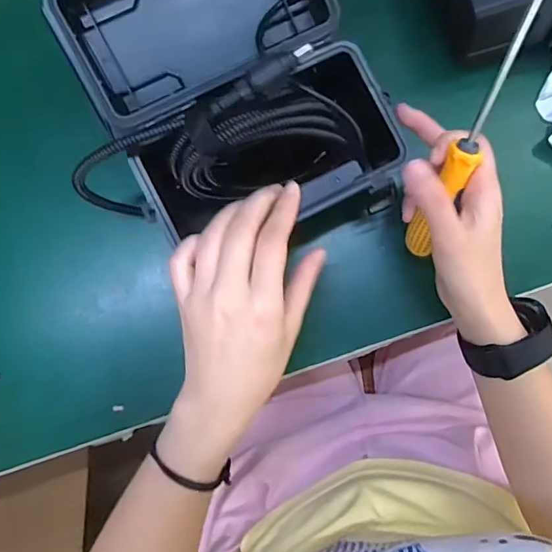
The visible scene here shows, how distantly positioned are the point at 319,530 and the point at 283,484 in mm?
76

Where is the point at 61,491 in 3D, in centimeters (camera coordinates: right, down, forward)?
(-35.7, 35.2, 93.1)

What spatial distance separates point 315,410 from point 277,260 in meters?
0.276

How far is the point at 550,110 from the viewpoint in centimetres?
40.1

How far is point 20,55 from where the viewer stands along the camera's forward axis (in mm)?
441

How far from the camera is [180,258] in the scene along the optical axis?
0.324m

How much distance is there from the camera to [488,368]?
1.165 feet

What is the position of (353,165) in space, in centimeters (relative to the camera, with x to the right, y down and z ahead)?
(5.4, -7.8, 33.6)

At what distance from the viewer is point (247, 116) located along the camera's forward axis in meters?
0.306

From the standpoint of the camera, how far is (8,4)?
0.421 m

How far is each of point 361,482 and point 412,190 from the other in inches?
10.46

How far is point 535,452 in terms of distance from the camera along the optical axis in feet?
1.204

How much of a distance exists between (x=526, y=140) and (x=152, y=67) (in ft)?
1.014

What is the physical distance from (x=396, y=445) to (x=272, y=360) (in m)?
0.232

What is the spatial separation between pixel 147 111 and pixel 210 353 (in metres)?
0.170

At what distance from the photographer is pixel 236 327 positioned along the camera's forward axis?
12.22 inches

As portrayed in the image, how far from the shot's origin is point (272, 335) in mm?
317

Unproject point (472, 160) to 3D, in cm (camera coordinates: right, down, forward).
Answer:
(12.9, -7.7, 31.4)
